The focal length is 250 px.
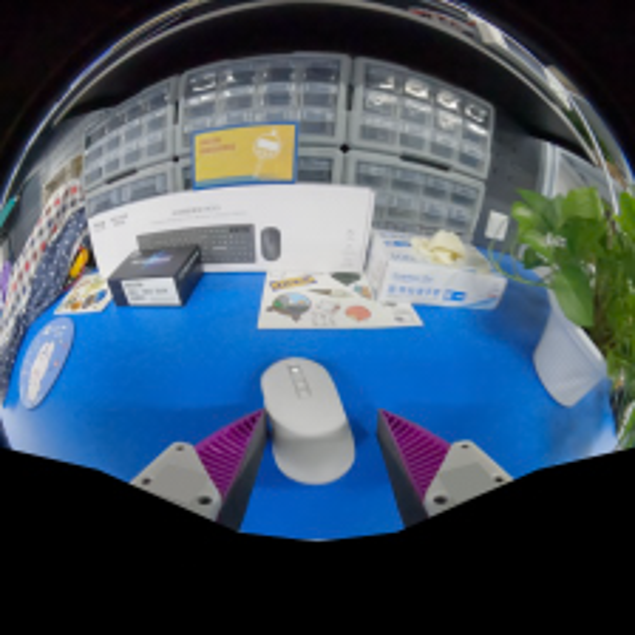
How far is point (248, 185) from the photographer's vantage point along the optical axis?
29.6 cm

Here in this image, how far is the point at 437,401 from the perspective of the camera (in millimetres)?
217

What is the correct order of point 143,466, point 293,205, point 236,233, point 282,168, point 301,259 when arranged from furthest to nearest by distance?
point 301,259
point 236,233
point 293,205
point 282,168
point 143,466

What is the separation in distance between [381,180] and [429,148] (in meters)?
0.11

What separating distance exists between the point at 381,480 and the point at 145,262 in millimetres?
405

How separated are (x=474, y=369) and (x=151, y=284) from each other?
1.410ft

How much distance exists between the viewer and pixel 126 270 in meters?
0.29

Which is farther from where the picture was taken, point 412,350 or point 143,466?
point 412,350

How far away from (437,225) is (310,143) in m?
0.27

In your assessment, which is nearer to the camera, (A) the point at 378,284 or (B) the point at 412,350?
(B) the point at 412,350

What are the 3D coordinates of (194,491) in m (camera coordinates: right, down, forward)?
(-0.045, 0.064, 0.064)

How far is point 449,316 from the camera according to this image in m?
0.33

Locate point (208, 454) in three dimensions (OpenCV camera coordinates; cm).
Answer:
(-5.1, 6.5, 9.5)

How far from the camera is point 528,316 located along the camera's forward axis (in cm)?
34.7

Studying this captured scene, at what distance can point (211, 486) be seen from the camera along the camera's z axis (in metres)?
0.07

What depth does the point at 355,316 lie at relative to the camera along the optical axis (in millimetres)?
312

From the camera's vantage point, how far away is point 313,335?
0.28 meters

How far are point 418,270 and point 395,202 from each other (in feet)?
0.52

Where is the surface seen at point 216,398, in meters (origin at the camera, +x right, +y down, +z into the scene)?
(-0.094, 0.076, 0.209)

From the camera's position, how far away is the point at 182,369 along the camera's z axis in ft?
0.75

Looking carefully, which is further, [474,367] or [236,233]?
[236,233]

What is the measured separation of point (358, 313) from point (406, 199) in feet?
0.76

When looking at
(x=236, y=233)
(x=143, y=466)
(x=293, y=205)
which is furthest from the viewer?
(x=236, y=233)
